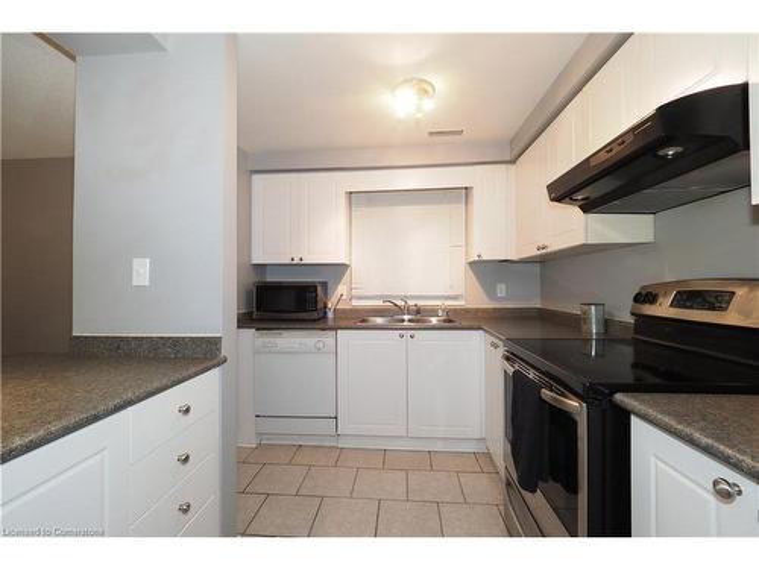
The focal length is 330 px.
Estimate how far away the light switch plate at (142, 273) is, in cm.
138.2
